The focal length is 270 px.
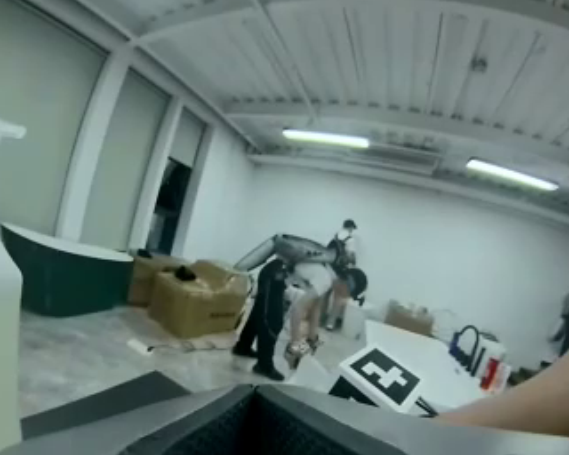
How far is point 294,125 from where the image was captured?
4025 millimetres

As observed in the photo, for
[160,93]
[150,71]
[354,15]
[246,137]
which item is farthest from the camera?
[246,137]

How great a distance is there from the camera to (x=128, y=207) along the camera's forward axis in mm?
3013

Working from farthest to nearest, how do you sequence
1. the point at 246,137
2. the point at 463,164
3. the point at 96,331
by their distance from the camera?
the point at 246,137 > the point at 463,164 > the point at 96,331

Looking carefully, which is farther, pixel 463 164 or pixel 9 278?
pixel 463 164

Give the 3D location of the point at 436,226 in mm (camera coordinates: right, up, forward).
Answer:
(2396, 47, 4065)

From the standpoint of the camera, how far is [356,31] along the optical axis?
210.0 cm

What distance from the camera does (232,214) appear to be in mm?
4783

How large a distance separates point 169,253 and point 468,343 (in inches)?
187.22

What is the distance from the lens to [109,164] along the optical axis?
2.647 meters

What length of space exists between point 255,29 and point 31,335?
3.168 meters

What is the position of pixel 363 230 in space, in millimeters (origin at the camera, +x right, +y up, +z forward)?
(1286, -33, 4370)

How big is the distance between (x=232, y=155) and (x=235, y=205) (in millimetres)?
896

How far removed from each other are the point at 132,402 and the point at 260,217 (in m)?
4.632

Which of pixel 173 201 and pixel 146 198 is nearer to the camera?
pixel 146 198

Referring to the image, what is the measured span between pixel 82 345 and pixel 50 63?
254.1 centimetres

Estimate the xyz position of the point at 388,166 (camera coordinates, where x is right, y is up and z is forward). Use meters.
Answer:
(1.604, 0.953, 4.093)

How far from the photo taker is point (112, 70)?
2315 mm

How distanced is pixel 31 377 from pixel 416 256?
4.663 meters

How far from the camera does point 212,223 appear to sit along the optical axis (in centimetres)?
430.9

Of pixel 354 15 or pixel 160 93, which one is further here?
pixel 160 93

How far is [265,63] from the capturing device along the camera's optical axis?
281.0 cm

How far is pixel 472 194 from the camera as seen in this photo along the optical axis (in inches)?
147.69
